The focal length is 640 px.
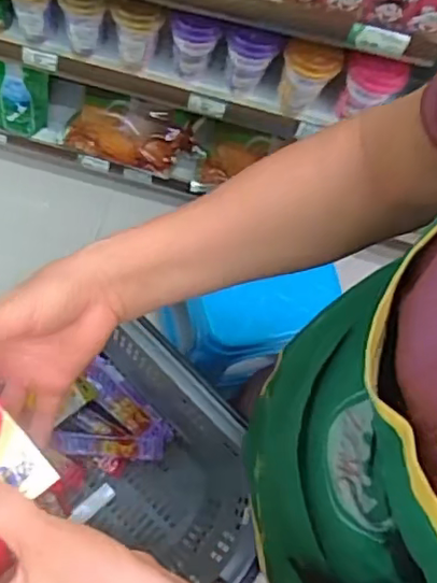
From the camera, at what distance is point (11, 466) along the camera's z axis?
0.335 meters

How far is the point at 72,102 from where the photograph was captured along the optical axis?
1.382m

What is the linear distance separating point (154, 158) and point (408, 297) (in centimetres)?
109.3

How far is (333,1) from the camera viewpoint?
824 millimetres

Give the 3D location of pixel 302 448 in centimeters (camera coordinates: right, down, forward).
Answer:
(5.4, 10.8, 46.9)

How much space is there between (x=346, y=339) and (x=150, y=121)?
3.023 ft

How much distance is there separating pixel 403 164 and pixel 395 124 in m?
0.026

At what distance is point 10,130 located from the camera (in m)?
1.339

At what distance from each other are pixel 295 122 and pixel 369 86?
0.434 feet

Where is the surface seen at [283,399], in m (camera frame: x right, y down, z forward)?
(0.054, 0.098, 0.610)

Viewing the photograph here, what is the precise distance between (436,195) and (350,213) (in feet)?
0.166

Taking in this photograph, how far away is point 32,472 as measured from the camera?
0.334 metres

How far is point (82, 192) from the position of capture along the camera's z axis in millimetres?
1621

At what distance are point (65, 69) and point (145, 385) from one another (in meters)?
0.596

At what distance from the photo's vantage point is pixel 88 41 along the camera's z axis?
3.267 feet

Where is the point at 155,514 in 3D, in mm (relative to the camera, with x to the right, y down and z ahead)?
(-132, 438, 1277)

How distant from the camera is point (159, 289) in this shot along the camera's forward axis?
0.423m

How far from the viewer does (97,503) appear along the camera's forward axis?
4.107ft
